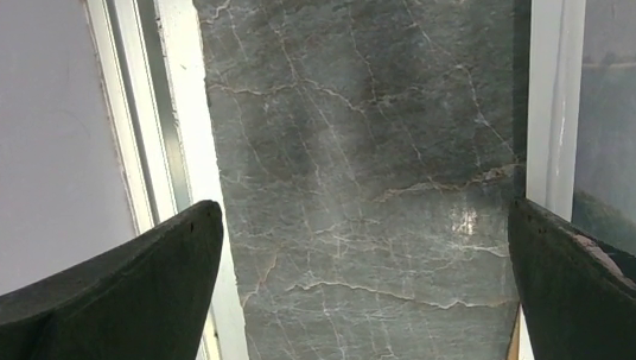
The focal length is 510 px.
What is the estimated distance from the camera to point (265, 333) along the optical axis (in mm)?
203

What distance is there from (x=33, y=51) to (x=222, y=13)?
0.100 m

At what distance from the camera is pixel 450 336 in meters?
0.173

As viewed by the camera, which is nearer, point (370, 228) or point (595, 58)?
point (595, 58)

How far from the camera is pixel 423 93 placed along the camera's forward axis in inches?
5.57

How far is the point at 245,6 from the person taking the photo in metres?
0.150

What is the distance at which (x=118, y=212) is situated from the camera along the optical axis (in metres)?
0.263

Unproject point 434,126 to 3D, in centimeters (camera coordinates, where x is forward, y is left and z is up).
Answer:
(14.4, -3.4, 1.5)

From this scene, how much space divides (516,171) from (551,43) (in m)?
0.037

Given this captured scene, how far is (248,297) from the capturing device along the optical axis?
19.8 centimetres

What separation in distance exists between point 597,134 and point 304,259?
0.102m

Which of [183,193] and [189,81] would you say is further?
[183,193]

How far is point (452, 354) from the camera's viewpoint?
0.176 m

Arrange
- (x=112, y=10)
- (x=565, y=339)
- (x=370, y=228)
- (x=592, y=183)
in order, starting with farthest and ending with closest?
1. (x=112, y=10)
2. (x=370, y=228)
3. (x=592, y=183)
4. (x=565, y=339)

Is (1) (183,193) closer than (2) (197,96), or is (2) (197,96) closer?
(2) (197,96)

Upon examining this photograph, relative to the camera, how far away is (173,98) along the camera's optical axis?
0.615 ft

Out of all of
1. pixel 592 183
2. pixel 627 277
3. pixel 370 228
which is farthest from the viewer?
pixel 370 228

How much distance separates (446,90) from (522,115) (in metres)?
0.022

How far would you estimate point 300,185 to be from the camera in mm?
169

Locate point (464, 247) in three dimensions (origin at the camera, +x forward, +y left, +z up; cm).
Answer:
(15.7, -4.6, -2.1)

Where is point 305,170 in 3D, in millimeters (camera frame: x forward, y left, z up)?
(166, 4, 3)

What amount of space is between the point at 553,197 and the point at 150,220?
19.8 cm

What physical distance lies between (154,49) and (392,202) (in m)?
0.101
